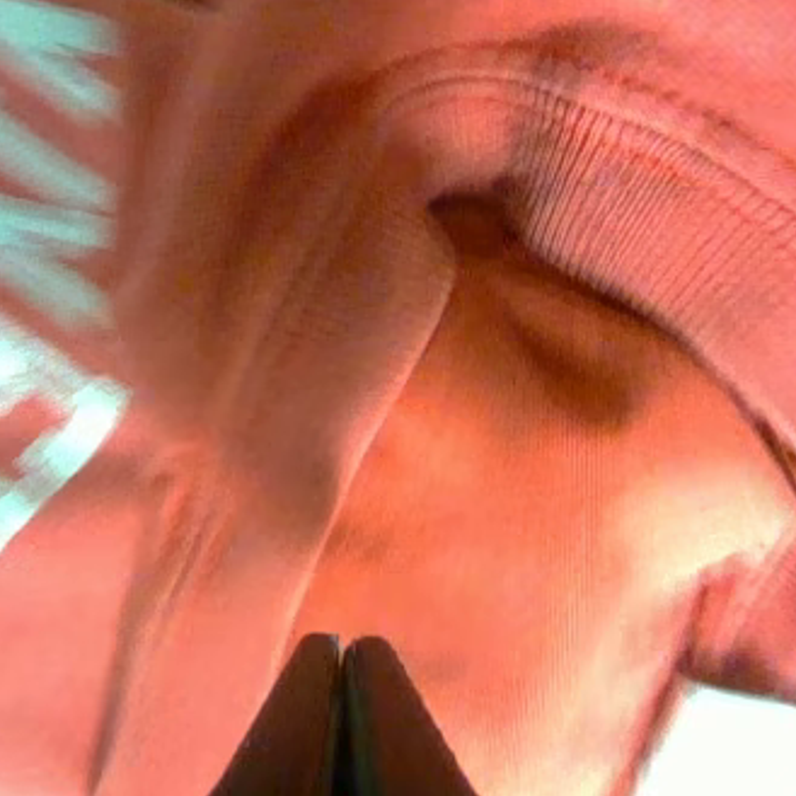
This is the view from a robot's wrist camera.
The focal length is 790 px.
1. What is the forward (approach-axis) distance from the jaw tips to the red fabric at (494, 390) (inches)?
2.1 in
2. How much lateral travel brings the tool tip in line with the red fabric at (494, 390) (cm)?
2.7 cm to the right
